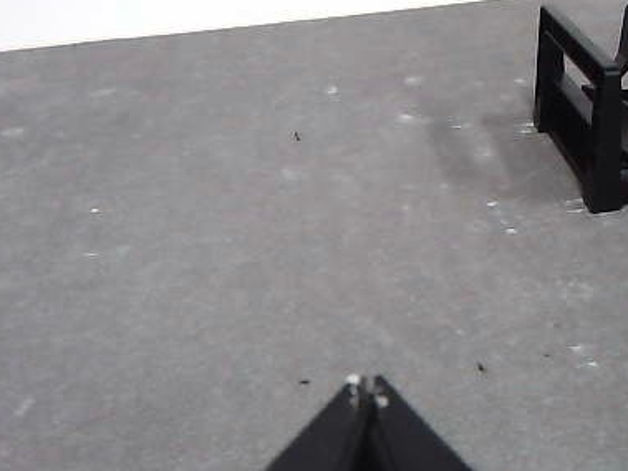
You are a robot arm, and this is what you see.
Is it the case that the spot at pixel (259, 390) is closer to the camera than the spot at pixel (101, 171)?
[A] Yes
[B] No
[A] Yes
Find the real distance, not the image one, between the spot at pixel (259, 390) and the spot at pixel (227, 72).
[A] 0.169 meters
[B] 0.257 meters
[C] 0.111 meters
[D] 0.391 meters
[D] 0.391 meters
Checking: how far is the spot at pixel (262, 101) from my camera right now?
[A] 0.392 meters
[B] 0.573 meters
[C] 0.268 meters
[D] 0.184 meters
[B] 0.573 meters
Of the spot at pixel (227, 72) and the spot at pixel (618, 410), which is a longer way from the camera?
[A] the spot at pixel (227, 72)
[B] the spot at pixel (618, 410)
[A] the spot at pixel (227, 72)
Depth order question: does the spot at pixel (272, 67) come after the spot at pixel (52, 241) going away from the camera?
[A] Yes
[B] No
[A] Yes
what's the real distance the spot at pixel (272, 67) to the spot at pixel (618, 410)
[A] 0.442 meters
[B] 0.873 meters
[A] 0.442 meters
